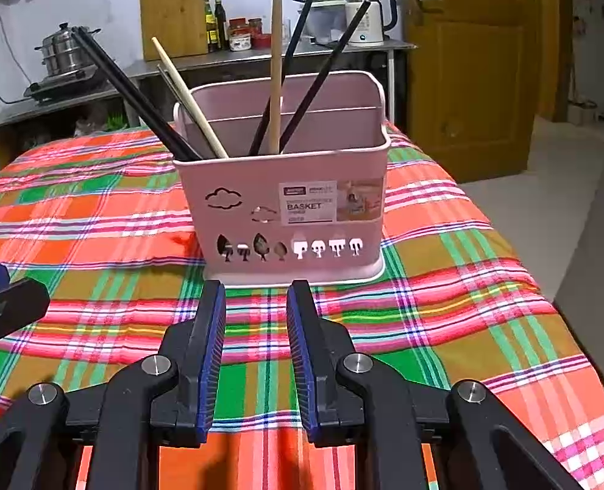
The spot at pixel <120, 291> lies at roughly 11.4 in from the camera.
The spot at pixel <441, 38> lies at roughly 53.6 in from the camera.
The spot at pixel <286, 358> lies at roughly 9.2 in from the camera.
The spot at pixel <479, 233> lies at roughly 12.4 in from the camera.
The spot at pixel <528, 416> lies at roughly 7.0 in from the camera.
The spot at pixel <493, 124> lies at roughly 65.6 in from the camera.
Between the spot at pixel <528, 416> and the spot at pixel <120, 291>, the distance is 12.4 in.
